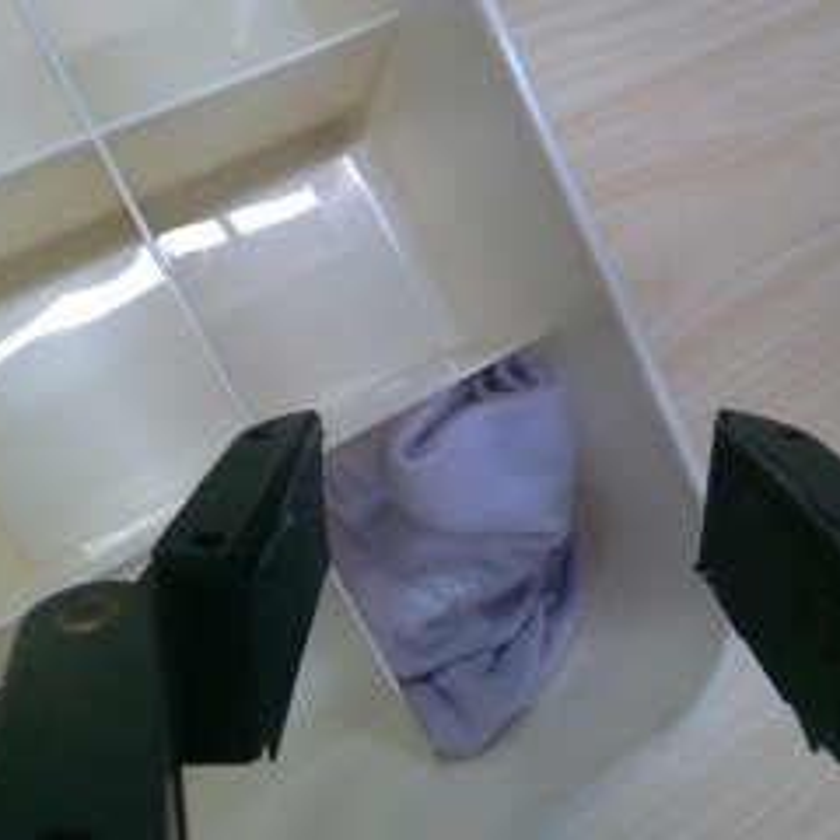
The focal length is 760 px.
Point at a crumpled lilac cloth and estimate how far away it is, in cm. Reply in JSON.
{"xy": [481, 526], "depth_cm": 15.1}
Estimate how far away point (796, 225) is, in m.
0.22
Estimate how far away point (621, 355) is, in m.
0.12
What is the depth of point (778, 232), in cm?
21.9
